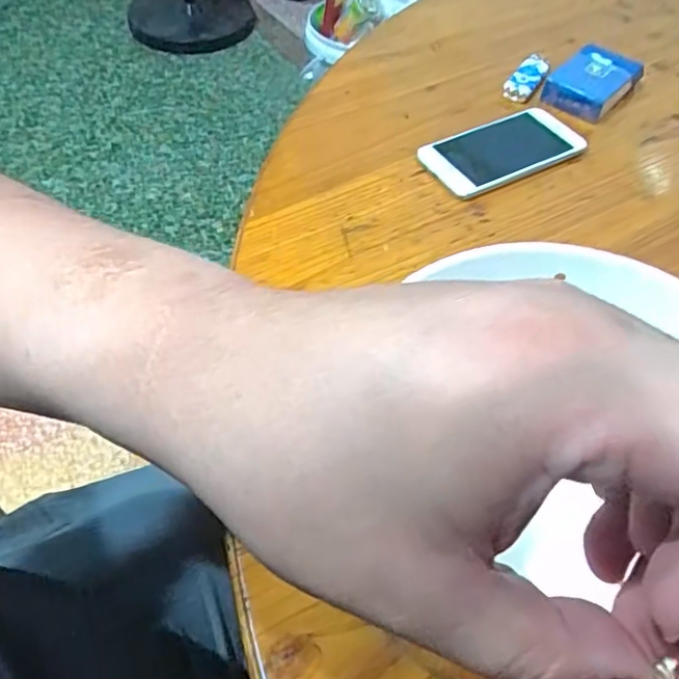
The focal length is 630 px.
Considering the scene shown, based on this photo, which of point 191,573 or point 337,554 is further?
point 191,573

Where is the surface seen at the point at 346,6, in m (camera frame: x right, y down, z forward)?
(0.017, -0.819, 1.543)

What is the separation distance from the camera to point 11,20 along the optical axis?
7.262 feet

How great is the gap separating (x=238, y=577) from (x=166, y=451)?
0.182 meters

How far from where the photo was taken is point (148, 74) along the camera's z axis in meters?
1.936

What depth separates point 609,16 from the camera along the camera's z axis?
2.145ft

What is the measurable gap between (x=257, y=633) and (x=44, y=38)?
2.419 meters

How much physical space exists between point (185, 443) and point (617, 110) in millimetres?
543

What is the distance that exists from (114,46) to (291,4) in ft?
2.134

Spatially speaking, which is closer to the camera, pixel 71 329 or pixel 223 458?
pixel 223 458

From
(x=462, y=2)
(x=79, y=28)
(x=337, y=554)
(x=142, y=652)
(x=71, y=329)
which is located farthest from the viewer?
(x=79, y=28)

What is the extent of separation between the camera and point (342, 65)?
585 mm

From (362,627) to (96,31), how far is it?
2.281 m

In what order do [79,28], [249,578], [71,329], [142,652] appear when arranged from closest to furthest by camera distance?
[71,329] → [249,578] → [142,652] → [79,28]

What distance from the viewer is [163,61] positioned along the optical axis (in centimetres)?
193.5

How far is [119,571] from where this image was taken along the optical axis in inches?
17.87

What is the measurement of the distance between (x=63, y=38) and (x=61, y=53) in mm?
137

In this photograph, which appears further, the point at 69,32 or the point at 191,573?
the point at 69,32

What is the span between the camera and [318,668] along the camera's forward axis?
0.281 meters

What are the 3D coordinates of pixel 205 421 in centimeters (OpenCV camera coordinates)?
(-2.9, 1.8, 13.7)

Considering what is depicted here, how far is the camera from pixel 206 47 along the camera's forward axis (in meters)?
2.009

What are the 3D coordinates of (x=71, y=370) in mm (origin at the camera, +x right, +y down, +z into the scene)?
(-69, 8, 162)

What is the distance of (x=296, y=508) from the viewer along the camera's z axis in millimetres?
128
